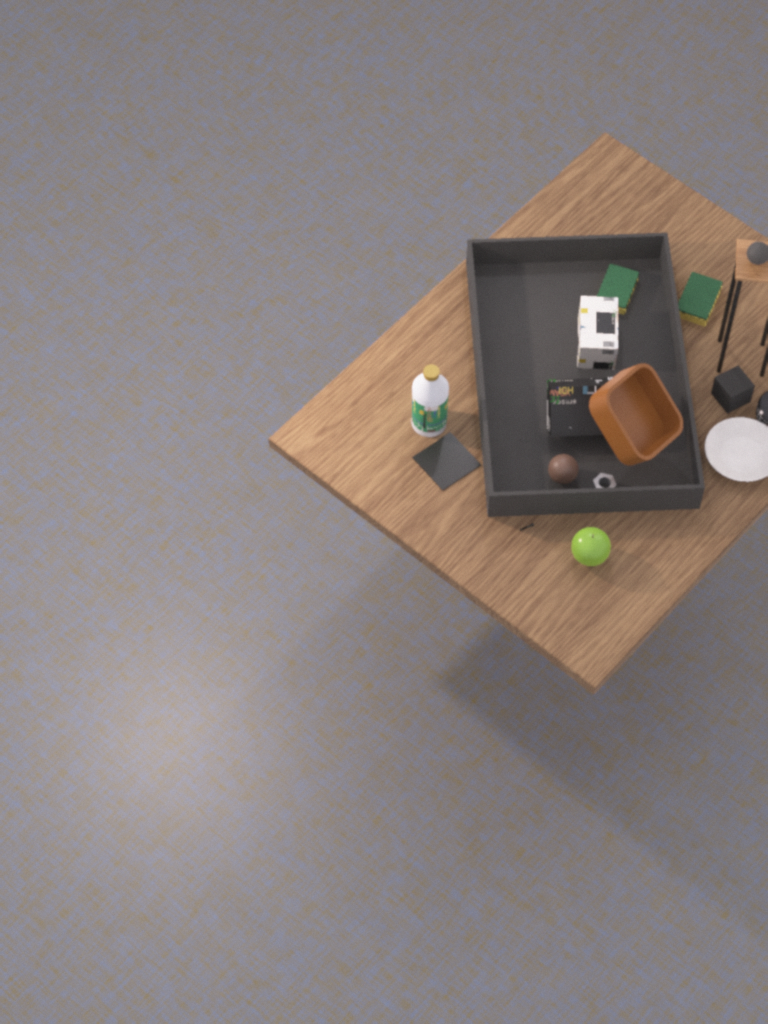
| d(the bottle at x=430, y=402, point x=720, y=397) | 1.9 ft. |
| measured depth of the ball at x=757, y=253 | 13.1 ft. |
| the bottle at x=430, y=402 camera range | 13.4 ft. |
